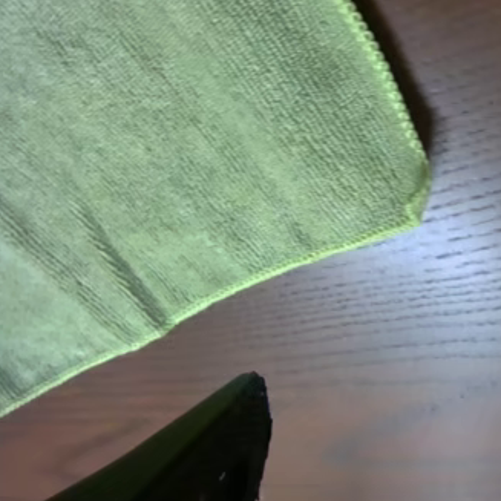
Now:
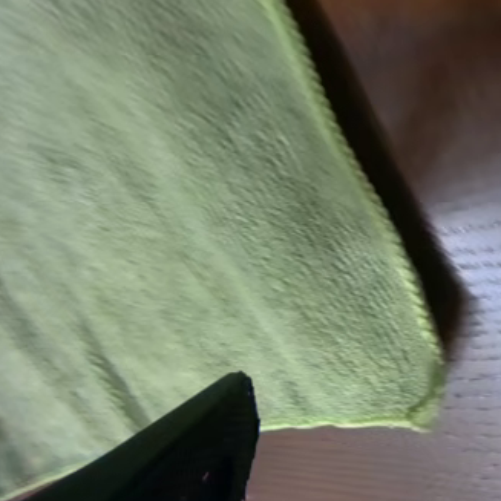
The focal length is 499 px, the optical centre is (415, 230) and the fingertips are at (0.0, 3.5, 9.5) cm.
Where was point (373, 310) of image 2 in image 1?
[366, 137]
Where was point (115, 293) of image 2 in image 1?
[121, 171]
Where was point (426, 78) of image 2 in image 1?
out of view
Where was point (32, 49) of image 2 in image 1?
out of view
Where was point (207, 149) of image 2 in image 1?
[225, 6]
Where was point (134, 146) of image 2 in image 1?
[145, 18]
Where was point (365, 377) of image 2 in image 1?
[361, 199]
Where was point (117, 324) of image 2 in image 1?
[123, 202]
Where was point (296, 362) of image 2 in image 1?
[303, 197]
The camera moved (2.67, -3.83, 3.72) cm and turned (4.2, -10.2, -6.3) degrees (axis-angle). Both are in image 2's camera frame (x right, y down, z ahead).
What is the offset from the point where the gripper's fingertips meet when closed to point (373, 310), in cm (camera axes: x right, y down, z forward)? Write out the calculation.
Match in image 1: (366, 137)
Lens distortion: small
With the camera's turn undone = (366, 137) rotated by (-4.2, 10.2, 6.3) degrees = (463, 175)
Shift in y = 175 - 310 = -135 px
Pixels from centre = 175 - 230 = -55 px
Depth = (focal length * move down - pixels from centre * move ahead) / shift = (499 * (-3.83) - (-55) * 3.72) / (-135) = (-1911.17 - (-204.6)) / (-135) = -1706.57 / (-135) = 12.6 cm
Right of the camera = (x - centre x) * depth / focal length = (373 - 415) * 12.6 / 499 = -1.1 cm
Down from the camera = (y - centre y) * depth / focal length = (310 - 230) * 12.6 / 499 = 2.0 cm
From the fingertips = (right, down, depth) - fingertips = (-1.1, 2.0, 12.6) - (0.0, 3.5, 9.5) = (-1.1, -1.5, 3.1) cm
Between the fingers? no
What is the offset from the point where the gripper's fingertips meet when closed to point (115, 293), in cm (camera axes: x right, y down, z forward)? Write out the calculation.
Match in image 1: (121, 171)
Lens distortion: small
With the camera's turn undone = (121, 171) rotated by (-4.2, 10.2, 6.3) degrees = (237, 187)
Shift in x = 237 - 115 = 122 px
Pixels from centre = 237 - 415 = -178 px
Depth = (focal length * move right - pixels from centre * move ahead) / shift = (499 * 2.67 - (-178) * 3.72) / 122 = (1332.33 - (-662.16)) / 122 = 1994.49 / 122 = 16.3 cm
Right of the camera = (x - centre x) * depth / focal length = (115 - 415) * 16.3 / 499 = -9.8 cm
Down from the camera = (y - centre y) * depth / focal length = (293 - 230) * 16.3 / 499 = 2.1 cm
From the fingertips = (right, down, depth) - fingertips = (-9.8, 2.1, 16.3) - (0.0, 3.5, 9.5) = (-9.8, -1.4, 6.8) cm
Between the fingers? no
